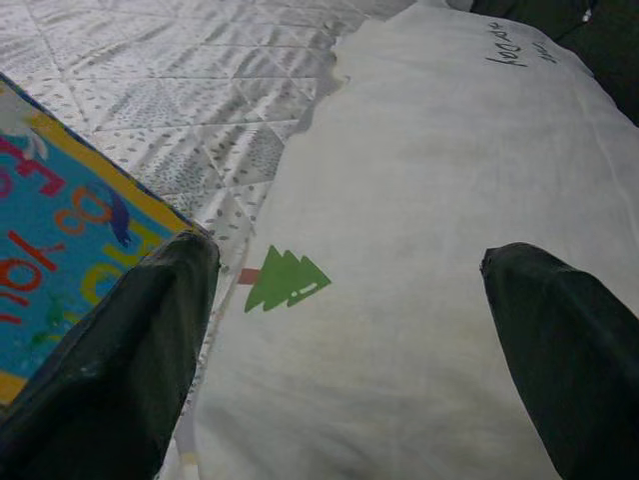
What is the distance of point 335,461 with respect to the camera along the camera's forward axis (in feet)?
0.579

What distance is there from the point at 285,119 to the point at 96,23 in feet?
1.004

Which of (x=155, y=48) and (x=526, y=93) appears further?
(x=155, y=48)

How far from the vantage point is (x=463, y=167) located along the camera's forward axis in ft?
0.771

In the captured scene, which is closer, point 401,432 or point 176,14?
point 401,432

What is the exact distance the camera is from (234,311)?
0.219 meters

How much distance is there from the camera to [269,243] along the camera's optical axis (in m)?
0.242

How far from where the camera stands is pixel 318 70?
2.127 ft

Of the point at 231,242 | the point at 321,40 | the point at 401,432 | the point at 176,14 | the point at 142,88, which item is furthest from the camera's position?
the point at 321,40

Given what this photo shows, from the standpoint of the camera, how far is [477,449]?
165 mm

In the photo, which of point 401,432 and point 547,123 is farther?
point 547,123

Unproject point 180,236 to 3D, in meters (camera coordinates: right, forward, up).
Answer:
(-0.033, 0.095, 0.000)

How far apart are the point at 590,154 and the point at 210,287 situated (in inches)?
9.96

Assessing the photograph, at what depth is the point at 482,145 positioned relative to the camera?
248 millimetres

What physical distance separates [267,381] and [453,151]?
16.9 centimetres

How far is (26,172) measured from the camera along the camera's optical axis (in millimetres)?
244

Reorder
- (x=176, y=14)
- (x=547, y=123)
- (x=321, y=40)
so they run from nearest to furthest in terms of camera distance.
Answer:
1. (x=547, y=123)
2. (x=176, y=14)
3. (x=321, y=40)

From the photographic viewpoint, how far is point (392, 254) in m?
0.202

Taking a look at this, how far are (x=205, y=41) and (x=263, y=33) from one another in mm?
122

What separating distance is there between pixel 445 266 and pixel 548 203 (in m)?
0.072

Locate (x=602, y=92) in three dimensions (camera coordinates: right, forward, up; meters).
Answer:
(0.249, 0.358, 0.125)

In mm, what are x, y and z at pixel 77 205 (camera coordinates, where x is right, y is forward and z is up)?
(-156, 259, 19)

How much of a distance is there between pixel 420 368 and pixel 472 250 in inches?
2.45
